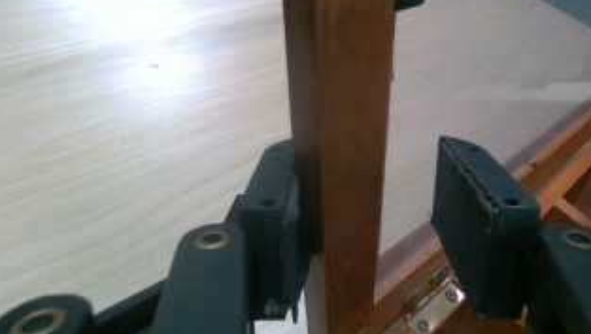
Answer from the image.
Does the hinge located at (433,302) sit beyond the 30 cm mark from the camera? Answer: No.
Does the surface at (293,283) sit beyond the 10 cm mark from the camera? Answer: No.
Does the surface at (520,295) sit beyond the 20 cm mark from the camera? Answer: No.
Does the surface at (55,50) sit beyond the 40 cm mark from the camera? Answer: No.
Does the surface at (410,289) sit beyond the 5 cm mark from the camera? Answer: Yes.
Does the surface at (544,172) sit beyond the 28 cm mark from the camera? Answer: No.
